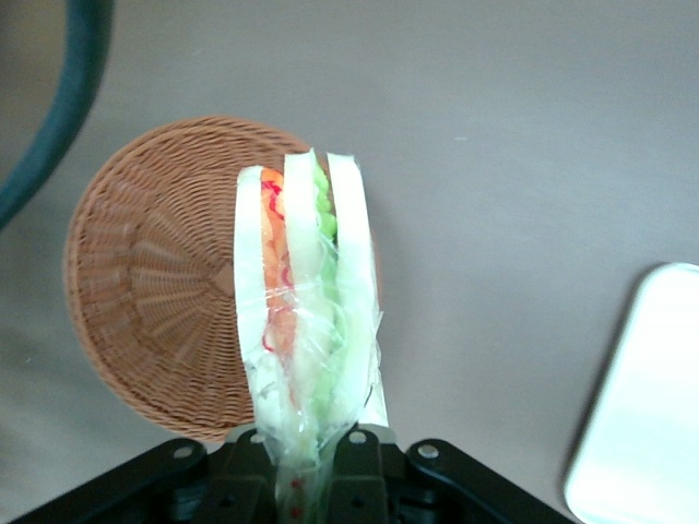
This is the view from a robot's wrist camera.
nearer the camera, the spot at pixel (233, 389) or the spot at pixel (372, 370):
The spot at pixel (372, 370)
the spot at pixel (472, 22) camera distance:
37.7 cm
lens-to-spot at pixel (117, 245) distance:
41.4 cm
the spot at pixel (628, 358) → the spot at pixel (233, 389) length:
38.2 cm
the spot at pixel (541, 459) depth from viewpoint:
41.8 cm
lens-to-spot at pixel (628, 358) distance:
39.4 cm
